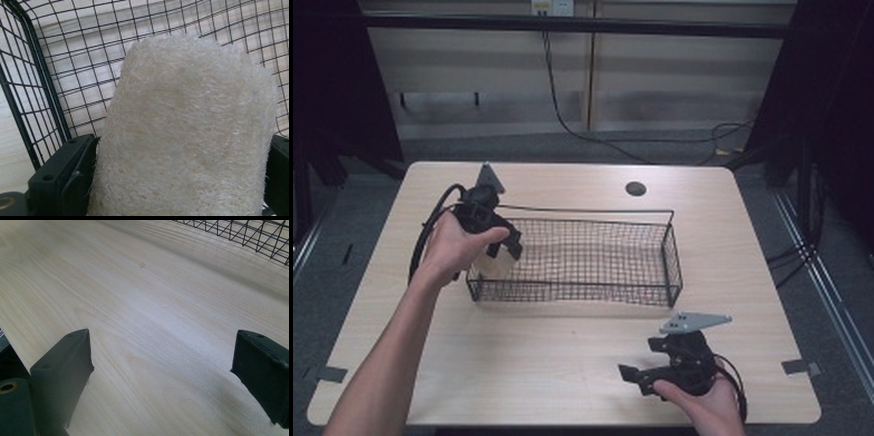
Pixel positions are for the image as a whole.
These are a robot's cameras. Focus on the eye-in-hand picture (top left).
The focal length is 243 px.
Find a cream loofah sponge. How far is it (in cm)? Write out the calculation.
Location: (184, 156)
Edges: (98, 147), (265, 163)
Span in the image = sqrt((265 - 98)^2 + (163 - 147)^2) = 168 px
True span: about 5.6 cm
Depth = focal length * true span / span in the image = 243 * 5.6 / 168 = 8.1 cm
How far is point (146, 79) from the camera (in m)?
0.076
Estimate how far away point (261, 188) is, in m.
0.079
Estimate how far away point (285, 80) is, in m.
0.219
